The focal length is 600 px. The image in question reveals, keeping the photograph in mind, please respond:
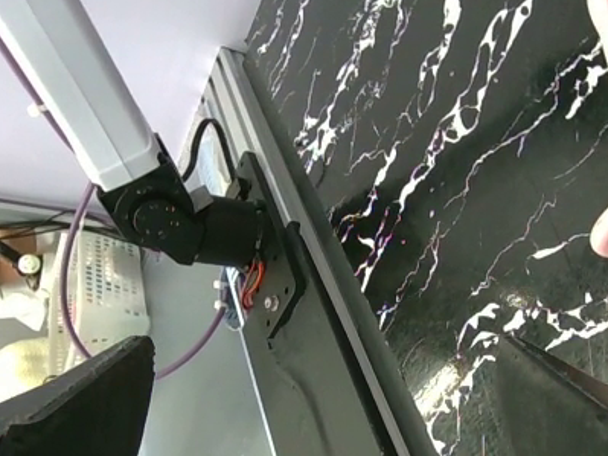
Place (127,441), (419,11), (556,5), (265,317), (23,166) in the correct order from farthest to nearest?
(23,166)
(265,317)
(419,11)
(556,5)
(127,441)

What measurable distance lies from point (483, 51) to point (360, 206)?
5.45 inches

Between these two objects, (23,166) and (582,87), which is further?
(23,166)

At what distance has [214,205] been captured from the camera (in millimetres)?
526

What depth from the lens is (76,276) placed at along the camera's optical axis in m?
0.850

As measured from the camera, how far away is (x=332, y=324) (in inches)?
17.36

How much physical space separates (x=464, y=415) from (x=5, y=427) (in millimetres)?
269

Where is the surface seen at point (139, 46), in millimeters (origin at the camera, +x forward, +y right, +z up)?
(742, -197, 217)

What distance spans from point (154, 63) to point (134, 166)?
1.141 ft

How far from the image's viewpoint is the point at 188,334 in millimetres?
716

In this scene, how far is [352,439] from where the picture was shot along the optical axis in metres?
0.391

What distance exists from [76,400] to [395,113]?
13.51 inches

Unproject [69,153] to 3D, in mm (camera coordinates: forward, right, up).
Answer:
(816, -312, 98)

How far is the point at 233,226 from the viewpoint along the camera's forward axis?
20.85 inches

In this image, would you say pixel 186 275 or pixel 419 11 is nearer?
pixel 419 11

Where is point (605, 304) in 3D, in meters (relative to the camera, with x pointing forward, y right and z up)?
(0.250, 0.131, -0.033)

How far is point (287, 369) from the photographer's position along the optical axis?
0.484 meters

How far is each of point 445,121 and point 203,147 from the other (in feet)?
1.459

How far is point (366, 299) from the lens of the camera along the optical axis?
1.341ft

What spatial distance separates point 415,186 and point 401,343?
0.100m

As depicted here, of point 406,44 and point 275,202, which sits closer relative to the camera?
point 406,44

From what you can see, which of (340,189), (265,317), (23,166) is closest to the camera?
(340,189)

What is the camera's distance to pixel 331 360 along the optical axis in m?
0.430
